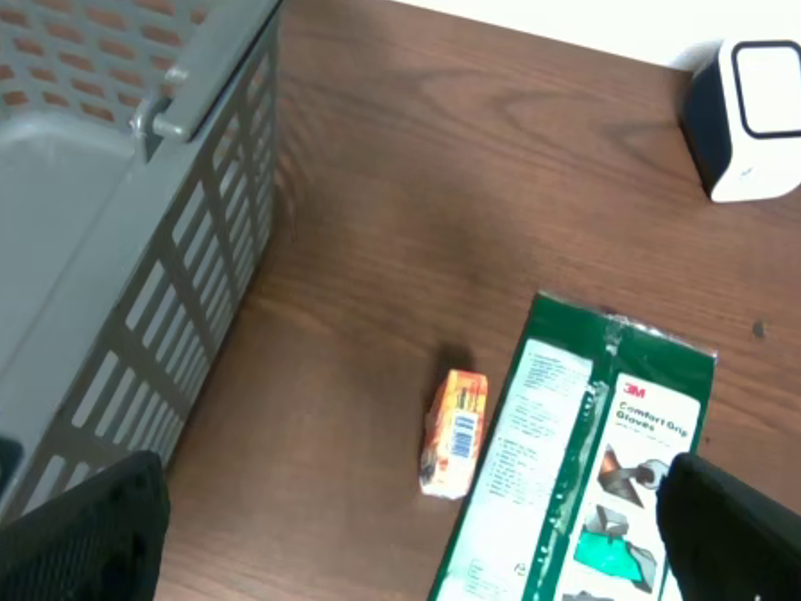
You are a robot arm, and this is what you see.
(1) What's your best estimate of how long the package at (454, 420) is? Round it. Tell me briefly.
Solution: At full length, the package at (454, 420) measures close to 0.08 meters.
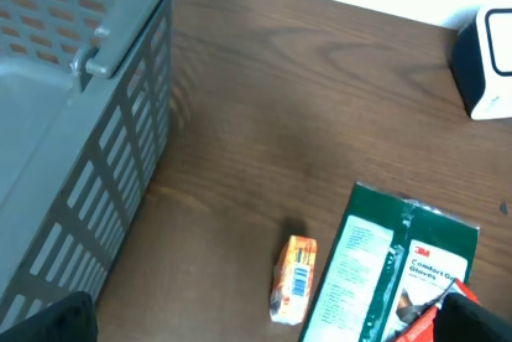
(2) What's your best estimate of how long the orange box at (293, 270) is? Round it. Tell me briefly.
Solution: At full length, the orange box at (293, 270) measures close to 0.08 meters.
